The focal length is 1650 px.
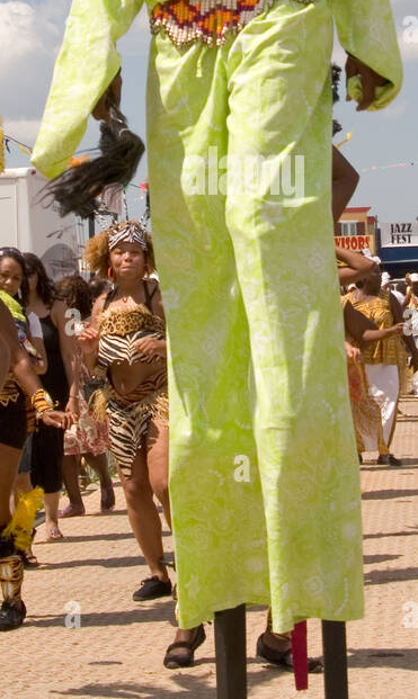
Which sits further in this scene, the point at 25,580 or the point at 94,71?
the point at 25,580

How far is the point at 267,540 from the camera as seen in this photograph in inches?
136

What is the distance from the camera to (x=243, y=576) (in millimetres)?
3648

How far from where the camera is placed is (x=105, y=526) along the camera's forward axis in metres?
12.1

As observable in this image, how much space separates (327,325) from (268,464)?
306 mm

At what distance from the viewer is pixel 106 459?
14622 millimetres

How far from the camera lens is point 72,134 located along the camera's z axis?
145 inches

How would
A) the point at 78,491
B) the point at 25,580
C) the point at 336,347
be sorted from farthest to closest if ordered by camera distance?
the point at 78,491
the point at 25,580
the point at 336,347

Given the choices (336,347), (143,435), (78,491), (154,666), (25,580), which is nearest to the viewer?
(336,347)

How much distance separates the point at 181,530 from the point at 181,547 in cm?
4

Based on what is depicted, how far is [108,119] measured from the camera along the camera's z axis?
3.83 m

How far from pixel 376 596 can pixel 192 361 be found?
470cm

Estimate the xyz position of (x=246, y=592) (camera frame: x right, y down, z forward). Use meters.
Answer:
(0.08, 0.53, 3.64)

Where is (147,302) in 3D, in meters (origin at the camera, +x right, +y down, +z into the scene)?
(-0.31, -0.24, 8.20)

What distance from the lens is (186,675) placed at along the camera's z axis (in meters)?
6.28

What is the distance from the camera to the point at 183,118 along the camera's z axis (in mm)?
3569

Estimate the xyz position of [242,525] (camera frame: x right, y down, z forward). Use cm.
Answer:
(7, 38, 363)

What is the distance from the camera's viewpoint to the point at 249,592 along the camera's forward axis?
3647 mm

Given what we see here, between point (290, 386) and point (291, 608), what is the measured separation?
0.45 metres

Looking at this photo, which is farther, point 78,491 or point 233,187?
point 78,491

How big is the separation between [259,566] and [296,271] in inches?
27.4

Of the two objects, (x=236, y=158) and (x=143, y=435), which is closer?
(x=236, y=158)

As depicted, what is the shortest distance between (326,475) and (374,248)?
3546 cm
